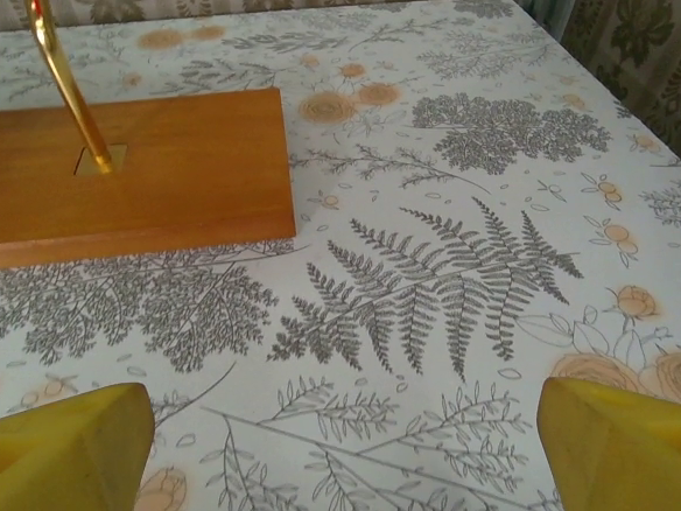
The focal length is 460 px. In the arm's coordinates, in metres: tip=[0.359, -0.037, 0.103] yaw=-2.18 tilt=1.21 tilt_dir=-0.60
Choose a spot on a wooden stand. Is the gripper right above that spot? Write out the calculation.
Wooden stand: pixel (127, 168)
Where the gripper would land: below the image
Error right in the image ≈ -0.119 m
Error up in the image ≈ 0.162 m
Image right, in the arm's axes = (cos(yaw), sin(yaw)) = (cos(-2.18), sin(-2.18)) = (-0.572, -0.820)
Image up, in the arm's axes = (-sin(yaw), cos(yaw)) = (0.820, -0.572)
Move = error right * image right + error up * image up = -0.119 * (-0.572, -0.820) + 0.162 * (0.820, -0.572) = (0.201, 0.005) m
Target = tip + move = (0.359, -0.037) + (0.201, 0.005) = (0.560, -0.032) m
Length of the move = sqrt(0.201^2 + 0.005^2) = 0.201 m
Lined up (within 0.02 m)? 0.201 >= 0.02, so no
